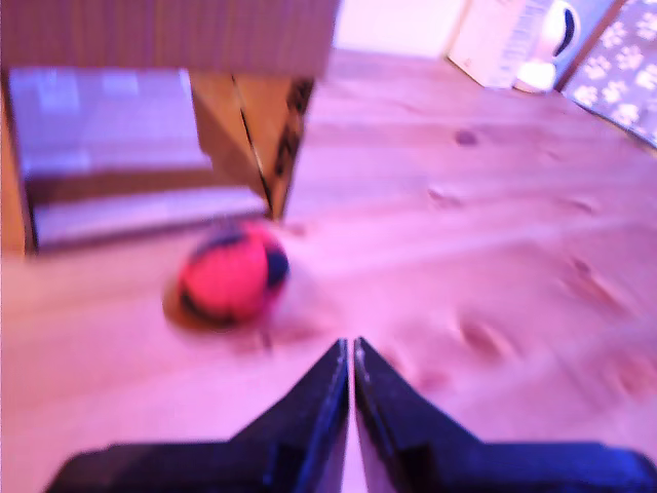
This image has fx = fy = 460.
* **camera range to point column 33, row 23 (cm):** 15.2
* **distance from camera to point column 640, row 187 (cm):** 53.7
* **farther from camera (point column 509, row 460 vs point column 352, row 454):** point column 352, row 454
